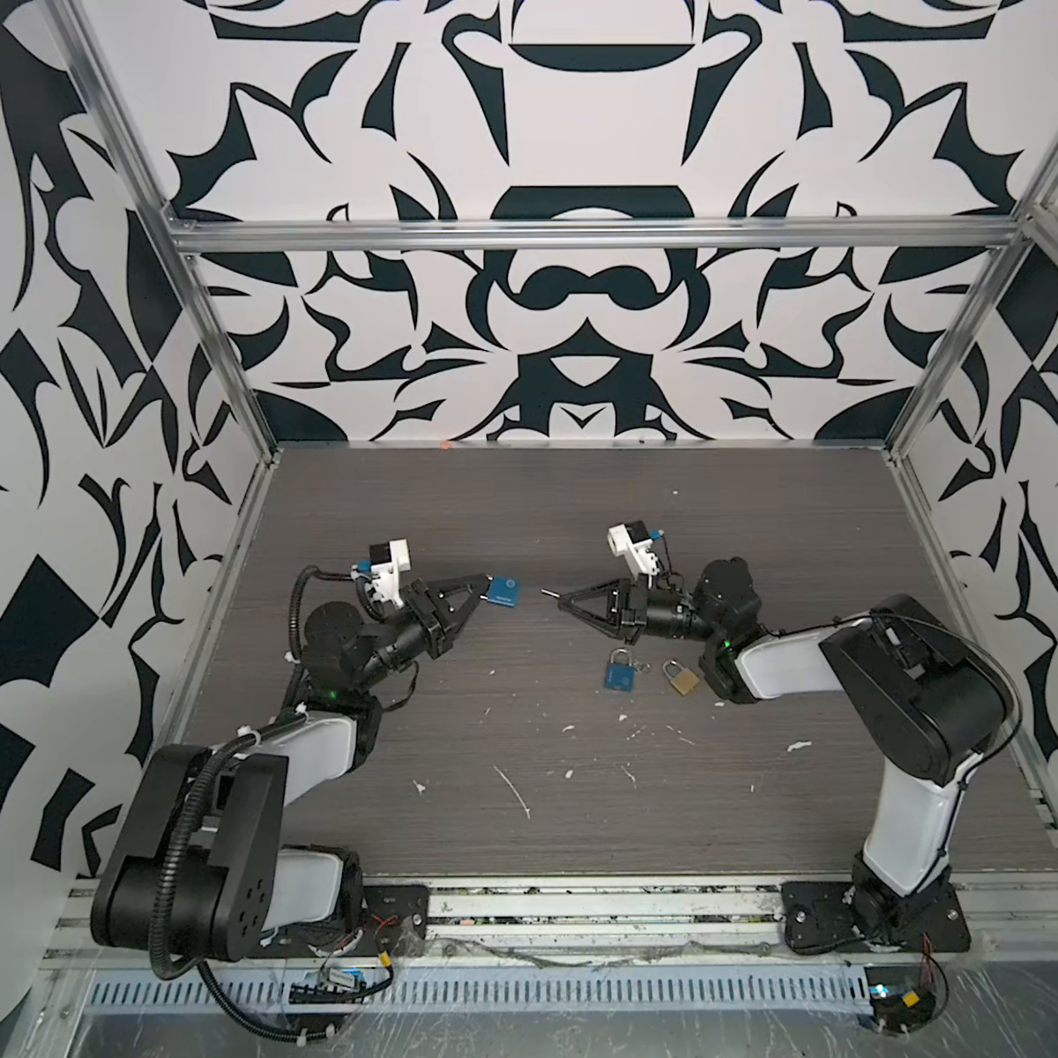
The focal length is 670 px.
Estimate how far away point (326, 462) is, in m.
1.24
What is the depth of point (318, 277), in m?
1.02
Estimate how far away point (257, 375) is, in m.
1.15
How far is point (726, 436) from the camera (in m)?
1.28
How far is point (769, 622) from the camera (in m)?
0.77
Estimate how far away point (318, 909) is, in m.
0.62
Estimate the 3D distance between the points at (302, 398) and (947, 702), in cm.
109.3
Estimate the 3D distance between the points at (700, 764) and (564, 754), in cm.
17.9
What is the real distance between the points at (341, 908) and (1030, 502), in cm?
102.0
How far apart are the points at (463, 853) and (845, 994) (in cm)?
44.5
